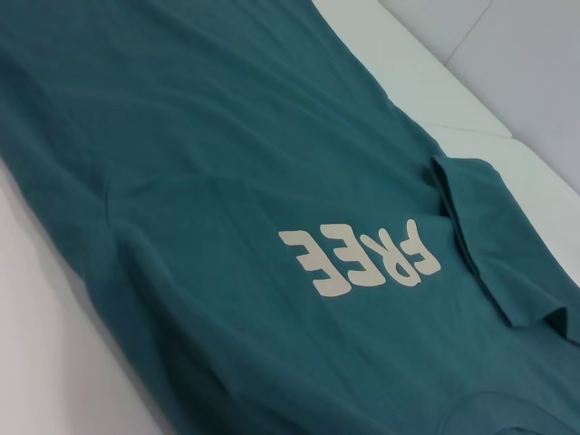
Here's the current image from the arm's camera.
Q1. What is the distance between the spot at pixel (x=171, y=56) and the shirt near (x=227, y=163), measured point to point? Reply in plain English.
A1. Best guess: 12 centimeters.

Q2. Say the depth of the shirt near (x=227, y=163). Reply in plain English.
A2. 38 centimeters from the camera.

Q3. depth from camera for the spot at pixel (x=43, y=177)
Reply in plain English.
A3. 28 centimeters from the camera.

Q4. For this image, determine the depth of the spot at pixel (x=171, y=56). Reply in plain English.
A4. Roughly 44 centimeters from the viewpoint.

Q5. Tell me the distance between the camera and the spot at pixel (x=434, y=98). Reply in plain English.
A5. About 78 centimeters from the camera.

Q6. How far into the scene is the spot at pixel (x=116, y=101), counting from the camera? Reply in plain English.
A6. Somewhere near 36 centimeters.

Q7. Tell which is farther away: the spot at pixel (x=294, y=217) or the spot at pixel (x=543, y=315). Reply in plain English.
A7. Probably the spot at pixel (x=543, y=315).

